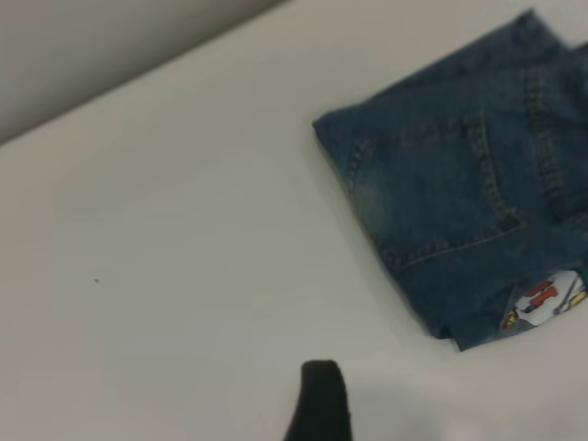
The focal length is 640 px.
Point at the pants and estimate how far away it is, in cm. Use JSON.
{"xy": [462, 209], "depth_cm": 53.1}
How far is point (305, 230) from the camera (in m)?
0.58
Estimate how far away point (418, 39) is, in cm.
62.8
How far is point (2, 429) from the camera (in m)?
0.54
